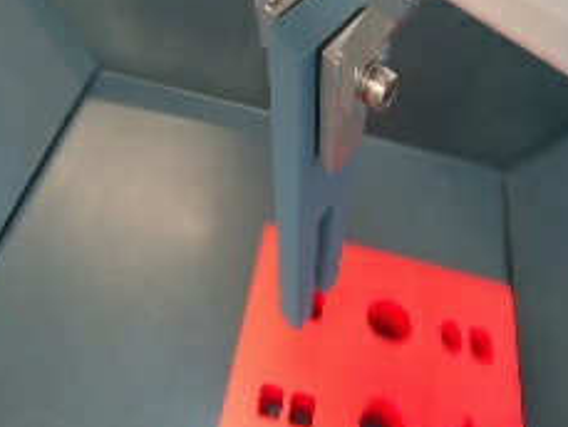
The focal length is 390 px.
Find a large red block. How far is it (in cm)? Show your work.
Position in the image: (412, 361)
Endpoints: (231, 376), (517, 376)
Span in pixels = 517 − 231 = 286 px
Actual span ≈ 23.1 cm
Distance = focal length × actual span / span in pixels = 390 × 23.1 / 286 = 31.5 cm
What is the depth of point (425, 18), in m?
0.395
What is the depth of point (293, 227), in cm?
16.2
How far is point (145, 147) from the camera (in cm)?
46.4
